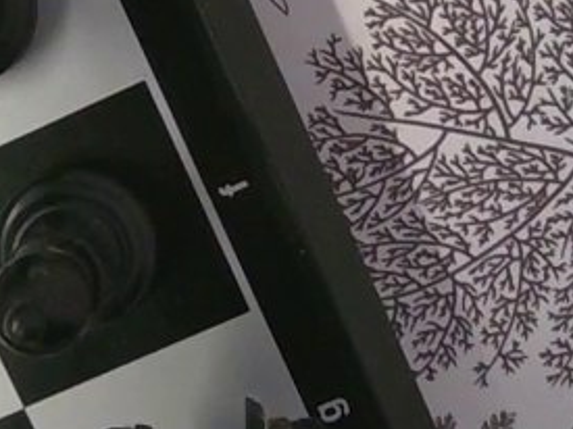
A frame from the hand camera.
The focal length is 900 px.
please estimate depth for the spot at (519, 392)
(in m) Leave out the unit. 0.136
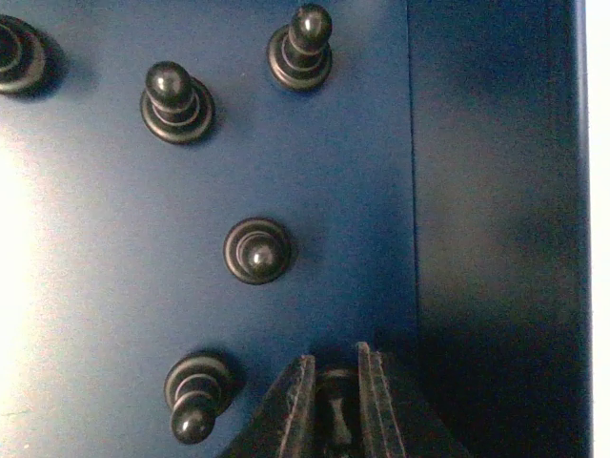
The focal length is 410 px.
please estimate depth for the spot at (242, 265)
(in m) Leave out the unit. 0.090
